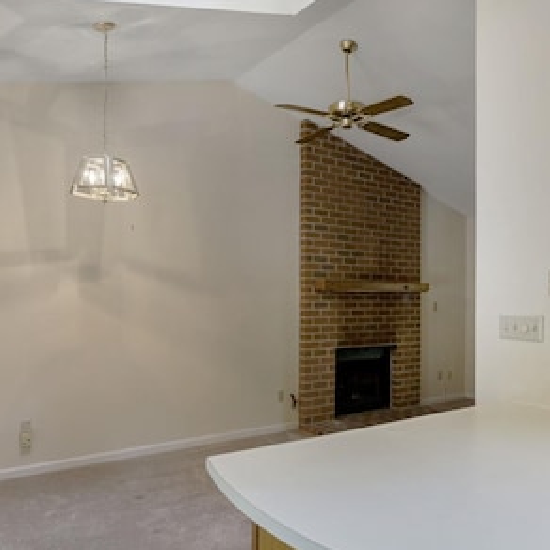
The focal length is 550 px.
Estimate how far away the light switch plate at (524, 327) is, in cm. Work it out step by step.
Edge pixels: (499, 328), (544, 329)
True size ≈ 17.6 cm
Size in the image = √((544 - 499)² + (329 - 328)²) = 45 px
Distance from the camera = focal length · true size / size in the image = 550 · 17.6 / 45 = 215.1 cm
